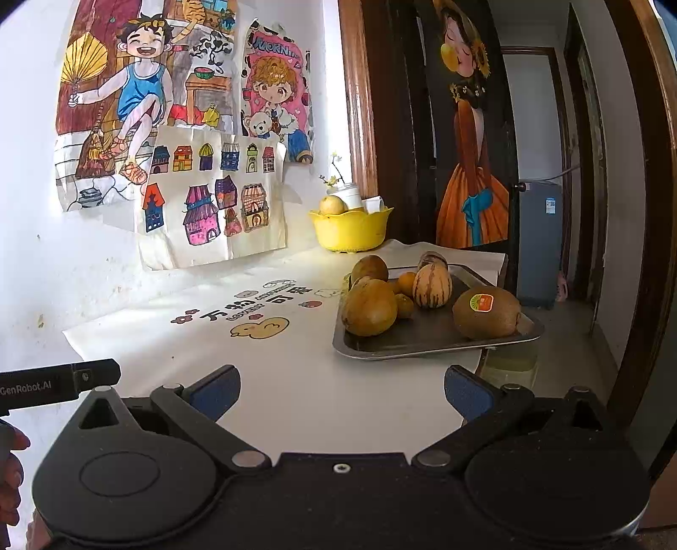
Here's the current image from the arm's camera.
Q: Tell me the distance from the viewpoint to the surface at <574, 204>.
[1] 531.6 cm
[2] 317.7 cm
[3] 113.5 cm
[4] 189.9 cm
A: 4
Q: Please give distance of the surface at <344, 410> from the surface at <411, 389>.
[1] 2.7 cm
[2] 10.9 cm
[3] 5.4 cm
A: 3
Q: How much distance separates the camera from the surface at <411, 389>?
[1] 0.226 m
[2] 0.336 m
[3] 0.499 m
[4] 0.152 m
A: 1
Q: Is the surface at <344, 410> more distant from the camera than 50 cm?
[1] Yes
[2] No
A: 2
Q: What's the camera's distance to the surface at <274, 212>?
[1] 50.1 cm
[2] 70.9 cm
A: 2
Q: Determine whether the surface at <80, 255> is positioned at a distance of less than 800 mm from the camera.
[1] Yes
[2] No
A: 1
